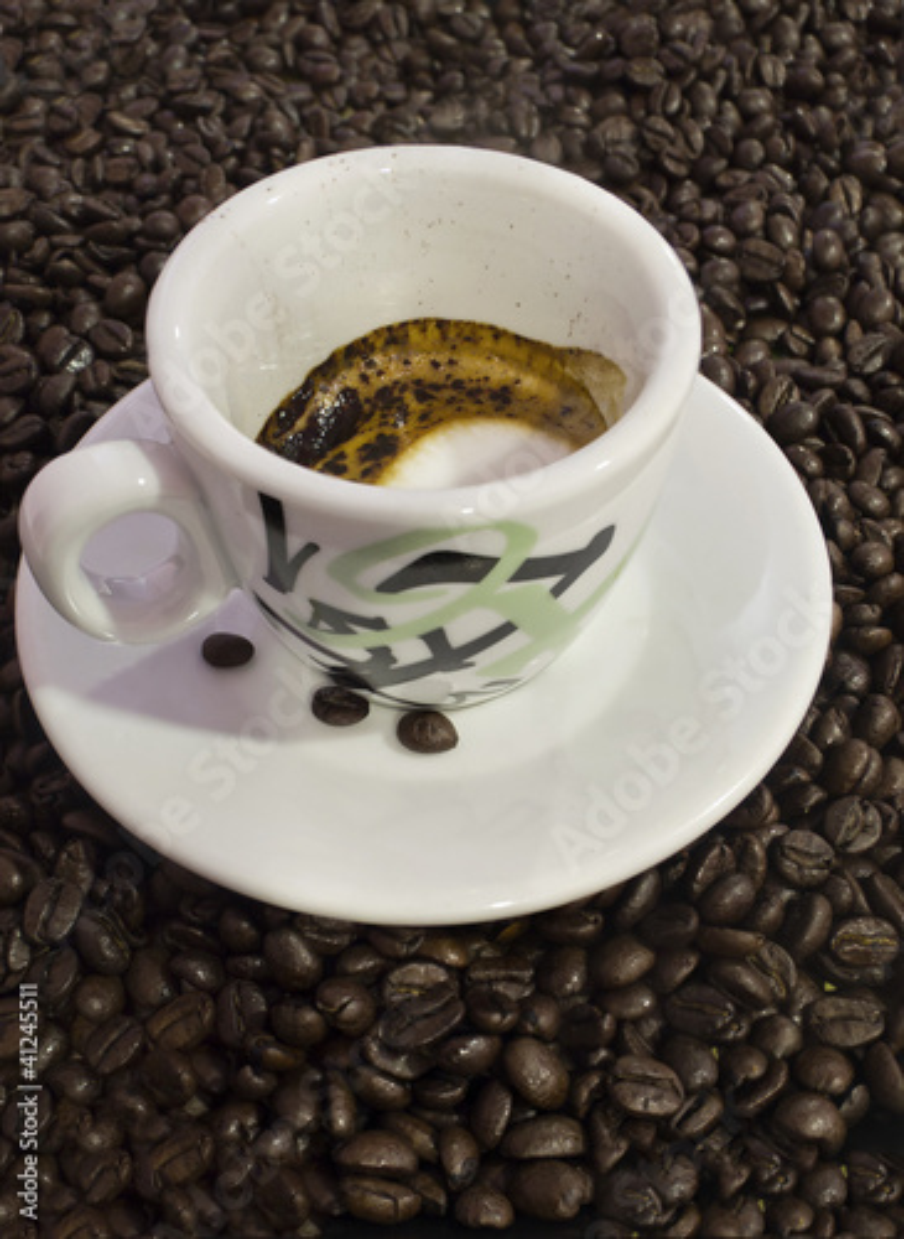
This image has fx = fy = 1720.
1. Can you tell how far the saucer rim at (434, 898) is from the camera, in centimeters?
23.6
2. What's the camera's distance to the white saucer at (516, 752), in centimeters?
25.1
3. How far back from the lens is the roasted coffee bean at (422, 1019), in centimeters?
26.7
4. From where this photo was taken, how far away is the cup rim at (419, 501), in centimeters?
20.9
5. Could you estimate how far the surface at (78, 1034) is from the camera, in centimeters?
27.6
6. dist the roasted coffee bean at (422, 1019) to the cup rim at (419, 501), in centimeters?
9.6
